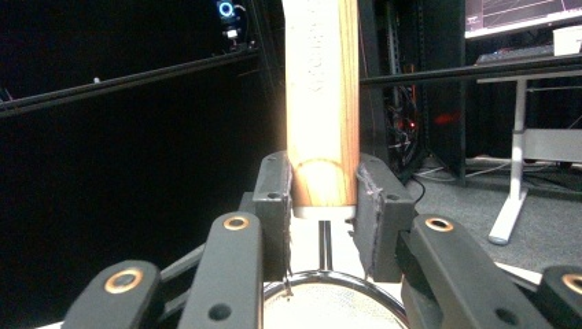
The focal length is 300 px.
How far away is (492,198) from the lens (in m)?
1.519

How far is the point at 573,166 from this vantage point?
5.209ft

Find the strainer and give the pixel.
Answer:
(323,302)

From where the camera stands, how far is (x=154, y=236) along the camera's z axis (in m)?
1.160

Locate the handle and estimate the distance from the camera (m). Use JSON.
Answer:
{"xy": [320, 103], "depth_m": 0.096}

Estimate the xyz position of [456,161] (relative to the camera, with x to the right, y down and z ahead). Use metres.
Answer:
(0.951, -0.017, 1.702)

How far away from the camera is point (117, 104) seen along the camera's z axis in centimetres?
104.0

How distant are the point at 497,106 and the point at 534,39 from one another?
51.8 cm

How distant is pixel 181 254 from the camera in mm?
1245

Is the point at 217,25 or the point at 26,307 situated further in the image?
the point at 217,25

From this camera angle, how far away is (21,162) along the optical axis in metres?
0.870

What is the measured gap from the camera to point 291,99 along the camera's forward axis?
0.099 meters

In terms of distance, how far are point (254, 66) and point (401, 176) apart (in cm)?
105.2

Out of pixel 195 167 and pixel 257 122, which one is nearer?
pixel 195 167

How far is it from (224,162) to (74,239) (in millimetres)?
626

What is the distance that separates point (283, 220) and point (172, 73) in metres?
1.209

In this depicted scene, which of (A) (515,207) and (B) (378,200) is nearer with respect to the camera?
(B) (378,200)

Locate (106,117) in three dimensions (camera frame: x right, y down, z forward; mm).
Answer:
(-631, -161, 1017)

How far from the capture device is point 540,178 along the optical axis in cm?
155.9
